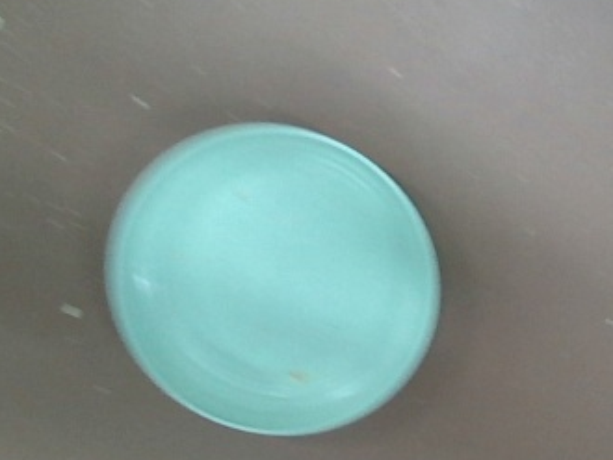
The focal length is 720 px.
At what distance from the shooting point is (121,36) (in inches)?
17.64

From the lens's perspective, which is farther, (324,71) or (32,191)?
(32,191)

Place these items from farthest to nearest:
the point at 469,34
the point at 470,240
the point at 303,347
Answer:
1. the point at 303,347
2. the point at 470,240
3. the point at 469,34

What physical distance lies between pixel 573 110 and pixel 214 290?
251 millimetres

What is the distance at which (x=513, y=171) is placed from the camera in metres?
0.431

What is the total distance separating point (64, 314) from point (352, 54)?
0.835 ft

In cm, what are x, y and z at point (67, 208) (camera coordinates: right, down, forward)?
(-14.9, -1.4, 48.1)

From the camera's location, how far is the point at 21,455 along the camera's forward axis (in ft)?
1.751

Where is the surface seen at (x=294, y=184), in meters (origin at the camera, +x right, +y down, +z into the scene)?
(-0.006, -0.028, 0.447)

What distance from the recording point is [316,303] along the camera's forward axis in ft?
1.527

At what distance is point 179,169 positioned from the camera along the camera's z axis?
0.449 meters

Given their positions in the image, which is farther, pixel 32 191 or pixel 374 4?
pixel 32 191

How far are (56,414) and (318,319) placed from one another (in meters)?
0.196

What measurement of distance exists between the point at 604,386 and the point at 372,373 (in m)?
0.155

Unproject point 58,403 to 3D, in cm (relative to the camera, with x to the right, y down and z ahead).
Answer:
(-16.6, 11.8, 51.9)

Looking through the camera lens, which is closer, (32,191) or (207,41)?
(207,41)

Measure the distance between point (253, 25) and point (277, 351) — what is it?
0.677ft

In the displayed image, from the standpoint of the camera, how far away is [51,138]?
0.471m

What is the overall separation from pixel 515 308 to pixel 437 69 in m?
0.161

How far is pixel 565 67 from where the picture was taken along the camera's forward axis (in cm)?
41.1

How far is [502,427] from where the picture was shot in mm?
475

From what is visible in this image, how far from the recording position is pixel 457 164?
1.430 feet

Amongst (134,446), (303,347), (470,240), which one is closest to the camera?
(470,240)
